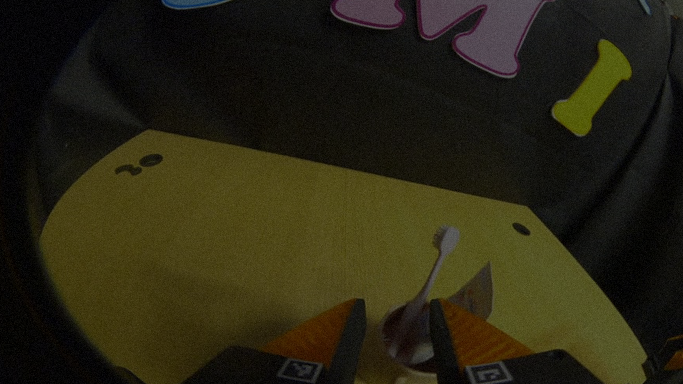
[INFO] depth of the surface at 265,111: 43.4 cm
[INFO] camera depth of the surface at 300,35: 33.6 cm
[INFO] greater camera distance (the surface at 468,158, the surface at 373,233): The surface at 468,158
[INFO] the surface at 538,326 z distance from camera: 22.4 cm
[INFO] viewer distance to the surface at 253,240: 30.1 cm
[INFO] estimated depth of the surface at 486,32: 29.5 cm
